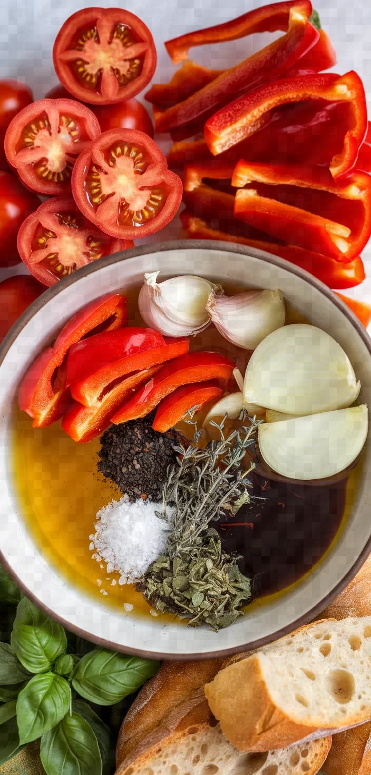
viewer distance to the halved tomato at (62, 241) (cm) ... 31.4
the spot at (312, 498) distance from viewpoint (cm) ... 31.5
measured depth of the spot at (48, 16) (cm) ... 33.5
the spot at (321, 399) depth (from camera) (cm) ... 30.1
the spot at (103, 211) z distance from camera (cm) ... 30.4
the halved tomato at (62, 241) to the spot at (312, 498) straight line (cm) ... 14.5
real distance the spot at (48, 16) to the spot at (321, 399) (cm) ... 20.1
